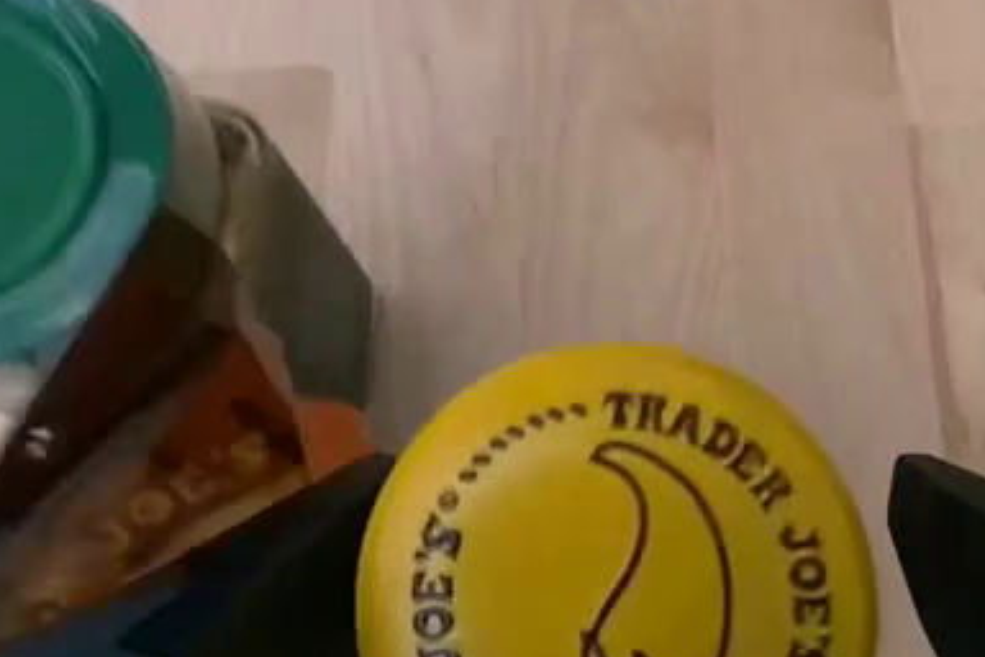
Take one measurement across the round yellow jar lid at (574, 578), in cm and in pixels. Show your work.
Physical size ≈ 4.6 cm
Edge pixels: (357, 578), (870, 578)
Apparent size = 870 - 357 = 513 px
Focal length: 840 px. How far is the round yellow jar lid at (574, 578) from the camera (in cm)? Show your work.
Distance from the camera = focal length · physical size / apparent size = 840 · 4.6 / 513 = 7.5 cm
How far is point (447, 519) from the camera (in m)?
0.075
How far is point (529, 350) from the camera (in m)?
0.188
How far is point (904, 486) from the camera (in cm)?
10.3
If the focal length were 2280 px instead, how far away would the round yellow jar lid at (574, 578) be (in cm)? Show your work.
Distance from the camera = focal length · physical size / apparent size = 2280 · 4.6 / 513 = 20.4 cm
